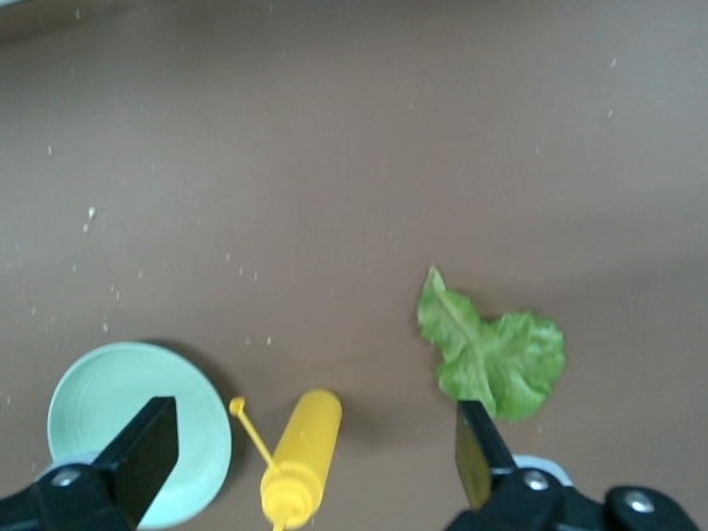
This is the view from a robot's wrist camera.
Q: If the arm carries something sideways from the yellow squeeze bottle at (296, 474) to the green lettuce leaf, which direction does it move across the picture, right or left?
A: right
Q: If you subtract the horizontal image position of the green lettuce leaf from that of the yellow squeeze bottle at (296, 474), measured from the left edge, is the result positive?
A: no
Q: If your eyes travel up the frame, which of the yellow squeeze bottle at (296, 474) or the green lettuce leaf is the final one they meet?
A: the green lettuce leaf
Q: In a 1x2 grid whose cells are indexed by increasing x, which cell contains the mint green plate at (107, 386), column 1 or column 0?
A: column 0
